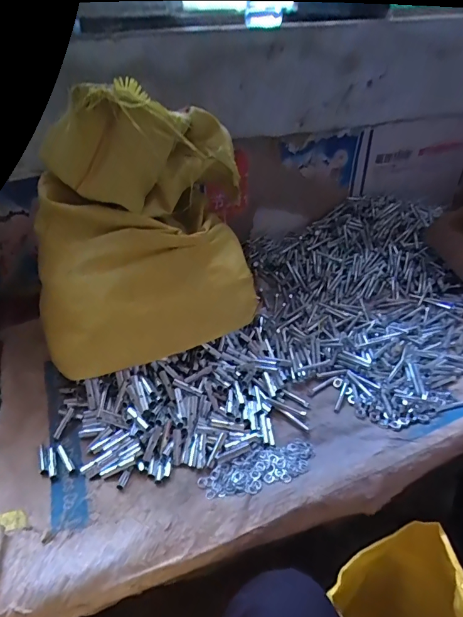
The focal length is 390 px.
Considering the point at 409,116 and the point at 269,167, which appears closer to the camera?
the point at 269,167

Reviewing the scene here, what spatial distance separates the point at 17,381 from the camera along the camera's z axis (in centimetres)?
59.8

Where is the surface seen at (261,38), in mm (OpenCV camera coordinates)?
(54, -482, 703)

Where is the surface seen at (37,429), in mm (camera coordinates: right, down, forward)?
(-272, 170, 552)

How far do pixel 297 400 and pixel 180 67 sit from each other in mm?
631

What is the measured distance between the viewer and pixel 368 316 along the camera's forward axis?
72.5cm

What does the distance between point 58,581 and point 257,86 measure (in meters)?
0.83

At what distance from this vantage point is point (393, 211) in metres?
0.89

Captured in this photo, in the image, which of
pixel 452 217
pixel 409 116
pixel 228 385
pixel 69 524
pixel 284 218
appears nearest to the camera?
pixel 69 524

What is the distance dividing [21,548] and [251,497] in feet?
0.80

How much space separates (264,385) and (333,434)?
116 millimetres

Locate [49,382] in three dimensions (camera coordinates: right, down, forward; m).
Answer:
(-0.283, 0.115, 0.612)

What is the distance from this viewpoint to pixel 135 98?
1.487ft

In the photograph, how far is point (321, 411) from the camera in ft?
1.80

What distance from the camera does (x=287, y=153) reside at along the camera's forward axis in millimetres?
844

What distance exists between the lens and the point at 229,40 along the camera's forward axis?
69.9cm

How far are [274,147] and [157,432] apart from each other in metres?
0.62

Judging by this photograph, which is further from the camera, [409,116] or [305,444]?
[409,116]

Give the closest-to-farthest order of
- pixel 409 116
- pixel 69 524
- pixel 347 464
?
pixel 69 524 < pixel 347 464 < pixel 409 116

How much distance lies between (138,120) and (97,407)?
371mm

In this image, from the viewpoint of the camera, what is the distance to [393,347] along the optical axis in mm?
613

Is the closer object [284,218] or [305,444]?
[305,444]

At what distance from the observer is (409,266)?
827mm
